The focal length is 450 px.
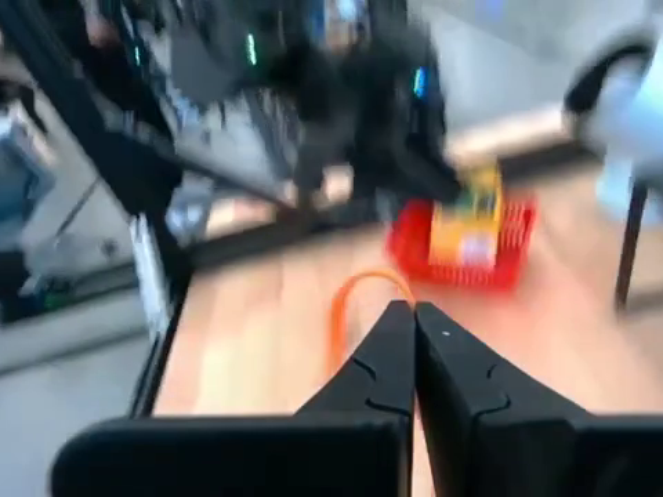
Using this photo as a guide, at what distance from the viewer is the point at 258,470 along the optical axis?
0.036 m

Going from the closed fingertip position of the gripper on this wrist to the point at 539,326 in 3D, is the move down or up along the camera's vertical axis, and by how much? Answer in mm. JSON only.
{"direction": "down", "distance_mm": 59}

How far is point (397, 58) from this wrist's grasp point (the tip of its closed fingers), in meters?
0.261

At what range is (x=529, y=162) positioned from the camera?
2.102 feet

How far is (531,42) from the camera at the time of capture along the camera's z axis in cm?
327.6

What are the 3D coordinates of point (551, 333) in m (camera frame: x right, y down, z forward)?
(0.213, 0.082, 0.414)

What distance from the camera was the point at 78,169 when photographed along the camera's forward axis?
372.2 centimetres

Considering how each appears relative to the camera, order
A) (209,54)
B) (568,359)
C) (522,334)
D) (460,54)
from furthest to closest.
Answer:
1. (460,54)
2. (522,334)
3. (568,359)
4. (209,54)

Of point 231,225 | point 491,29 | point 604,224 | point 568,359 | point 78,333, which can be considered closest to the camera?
point 568,359

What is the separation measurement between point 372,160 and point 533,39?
3.702 metres

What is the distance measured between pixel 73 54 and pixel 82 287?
1.120 ft

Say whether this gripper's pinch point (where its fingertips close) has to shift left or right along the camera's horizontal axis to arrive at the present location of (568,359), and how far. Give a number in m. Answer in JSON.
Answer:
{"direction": "right", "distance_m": 0.194}

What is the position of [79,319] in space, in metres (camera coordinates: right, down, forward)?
(-1.188, 0.338, 2.240)

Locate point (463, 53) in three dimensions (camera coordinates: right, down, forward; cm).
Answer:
(105.5, -156.0, 348.5)

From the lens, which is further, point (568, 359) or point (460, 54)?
point (460, 54)

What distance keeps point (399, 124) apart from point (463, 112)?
256.9cm

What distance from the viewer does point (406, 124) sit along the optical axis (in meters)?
0.343

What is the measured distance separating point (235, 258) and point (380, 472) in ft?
2.136

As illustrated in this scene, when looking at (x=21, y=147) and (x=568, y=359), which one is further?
(x=21, y=147)

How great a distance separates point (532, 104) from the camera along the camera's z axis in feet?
8.282

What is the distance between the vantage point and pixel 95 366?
1923 millimetres

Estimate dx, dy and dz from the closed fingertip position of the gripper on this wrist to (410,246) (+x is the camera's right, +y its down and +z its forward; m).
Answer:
(0.074, -0.021, 0.418)

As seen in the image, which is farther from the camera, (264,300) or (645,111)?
(264,300)

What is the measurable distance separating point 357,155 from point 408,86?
3.04 inches

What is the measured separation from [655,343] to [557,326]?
8.3cm

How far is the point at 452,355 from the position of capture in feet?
0.247

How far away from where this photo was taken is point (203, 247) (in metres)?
0.697
